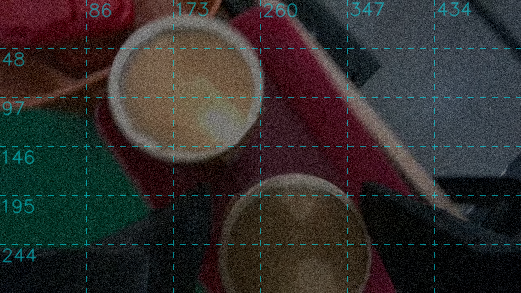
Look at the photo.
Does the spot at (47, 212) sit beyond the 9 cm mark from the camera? yep
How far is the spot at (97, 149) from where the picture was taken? 19.6 cm
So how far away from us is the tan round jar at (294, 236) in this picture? 9.5 cm
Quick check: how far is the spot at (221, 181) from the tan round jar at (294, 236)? 11.6 cm
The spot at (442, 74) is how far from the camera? 113.4 cm
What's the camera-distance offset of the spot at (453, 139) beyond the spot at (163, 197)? 94.5 cm
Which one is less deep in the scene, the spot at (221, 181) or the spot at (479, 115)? the spot at (221, 181)
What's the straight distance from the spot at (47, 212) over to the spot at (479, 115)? 144.8 cm
